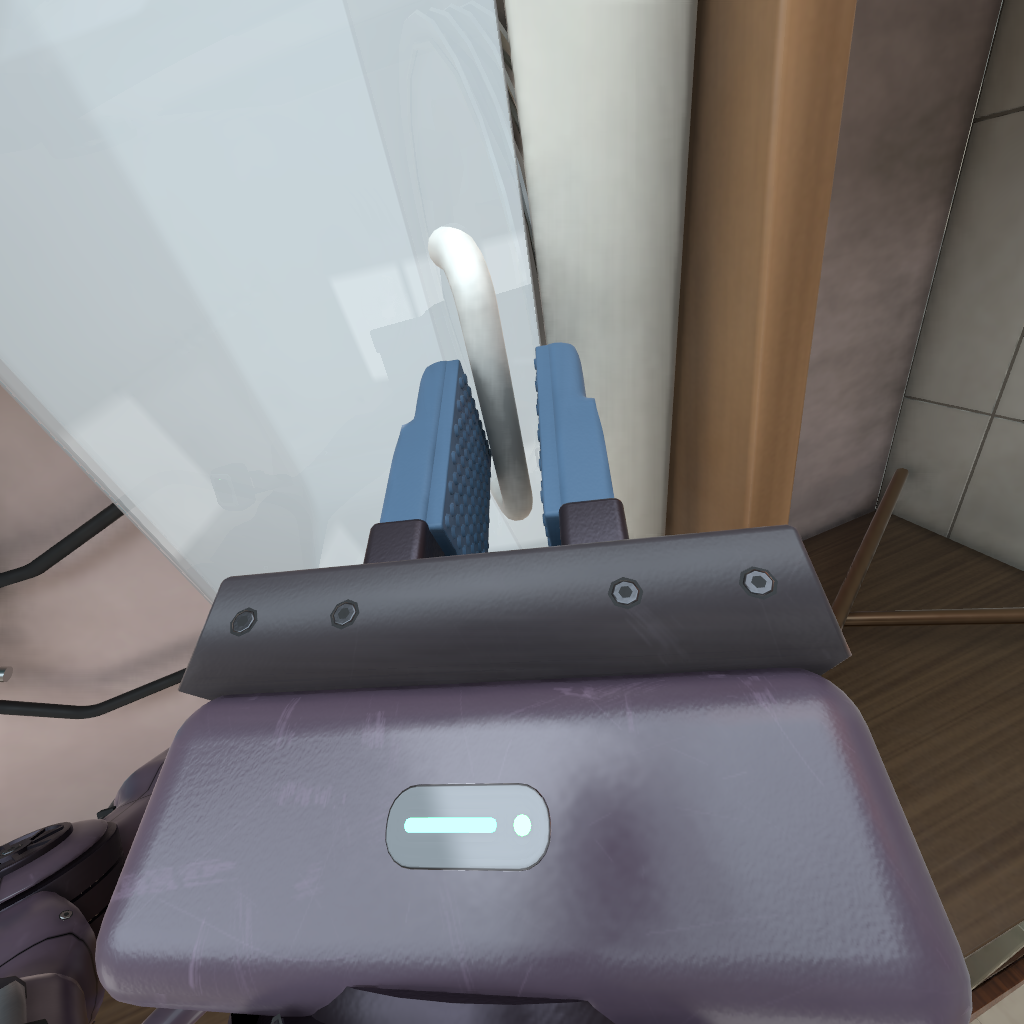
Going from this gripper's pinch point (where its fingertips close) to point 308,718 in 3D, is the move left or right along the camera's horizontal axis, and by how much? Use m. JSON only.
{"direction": "left", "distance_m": 0.028}

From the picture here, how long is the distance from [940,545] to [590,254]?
1081mm

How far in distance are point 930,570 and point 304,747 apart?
1.08 m

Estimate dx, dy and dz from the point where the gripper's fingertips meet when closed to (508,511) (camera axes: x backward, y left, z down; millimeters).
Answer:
(-18, 1, 30)

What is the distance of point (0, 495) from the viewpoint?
484 millimetres

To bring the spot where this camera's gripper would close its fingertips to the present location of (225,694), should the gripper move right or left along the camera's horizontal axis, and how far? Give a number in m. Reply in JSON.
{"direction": "left", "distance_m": 0.044}

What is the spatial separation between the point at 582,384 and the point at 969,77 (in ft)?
3.19

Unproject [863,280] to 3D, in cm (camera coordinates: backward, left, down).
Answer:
(-69.8, -55.8, -36.7)

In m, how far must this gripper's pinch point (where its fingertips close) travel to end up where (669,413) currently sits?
0.08

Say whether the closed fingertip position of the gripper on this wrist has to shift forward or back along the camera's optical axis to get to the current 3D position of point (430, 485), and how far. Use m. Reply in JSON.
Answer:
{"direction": "back", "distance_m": 0.037}

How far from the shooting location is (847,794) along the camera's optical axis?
1.79 inches

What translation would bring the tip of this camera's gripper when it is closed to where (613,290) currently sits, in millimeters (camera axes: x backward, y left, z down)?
(-8, -32, -38)

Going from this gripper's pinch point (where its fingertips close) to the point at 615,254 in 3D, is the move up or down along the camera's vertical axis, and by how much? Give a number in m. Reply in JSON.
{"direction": "up", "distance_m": 0.045}

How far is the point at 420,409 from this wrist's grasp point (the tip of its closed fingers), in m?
0.03

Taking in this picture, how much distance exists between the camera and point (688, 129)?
11.9 centimetres

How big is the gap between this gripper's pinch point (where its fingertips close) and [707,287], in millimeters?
72

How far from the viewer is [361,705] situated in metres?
0.06

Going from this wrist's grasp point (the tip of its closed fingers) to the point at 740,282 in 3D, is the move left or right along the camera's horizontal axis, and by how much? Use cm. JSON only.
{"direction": "right", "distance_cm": 6.4}

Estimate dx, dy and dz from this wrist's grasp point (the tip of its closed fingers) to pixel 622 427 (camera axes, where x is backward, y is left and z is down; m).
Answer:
(-0.039, -0.042, -0.001)

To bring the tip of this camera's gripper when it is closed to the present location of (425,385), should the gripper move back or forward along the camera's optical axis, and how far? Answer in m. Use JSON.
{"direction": "back", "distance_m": 0.019}
